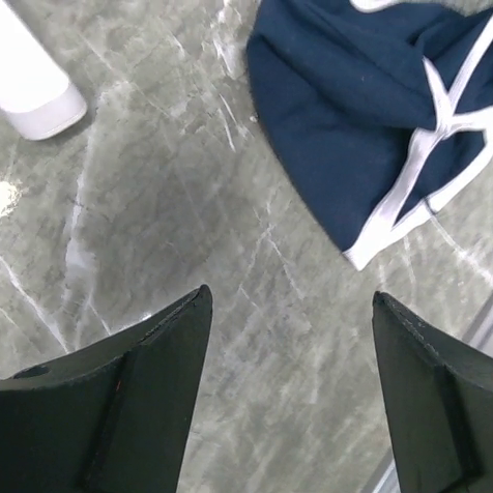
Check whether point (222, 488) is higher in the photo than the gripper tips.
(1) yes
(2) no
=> 2
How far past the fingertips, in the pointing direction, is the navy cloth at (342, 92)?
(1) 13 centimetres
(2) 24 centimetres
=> 1
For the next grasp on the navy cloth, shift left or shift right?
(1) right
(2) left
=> 1
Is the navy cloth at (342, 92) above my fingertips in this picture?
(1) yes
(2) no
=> 1
